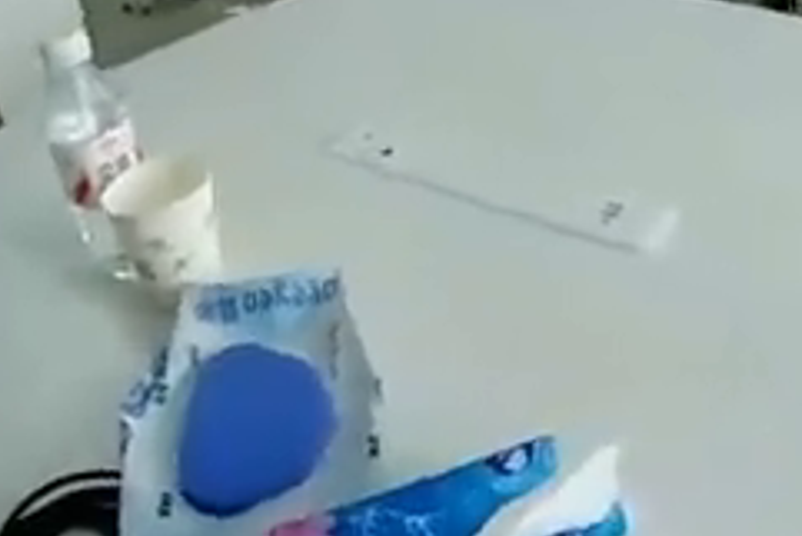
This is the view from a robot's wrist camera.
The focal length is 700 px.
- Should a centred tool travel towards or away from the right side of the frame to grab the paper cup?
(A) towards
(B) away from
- B
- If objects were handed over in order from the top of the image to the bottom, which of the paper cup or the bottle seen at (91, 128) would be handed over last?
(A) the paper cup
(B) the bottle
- A
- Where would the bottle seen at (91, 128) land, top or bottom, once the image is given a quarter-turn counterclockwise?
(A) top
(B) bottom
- B
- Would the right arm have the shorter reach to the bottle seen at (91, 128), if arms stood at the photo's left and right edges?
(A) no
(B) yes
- A
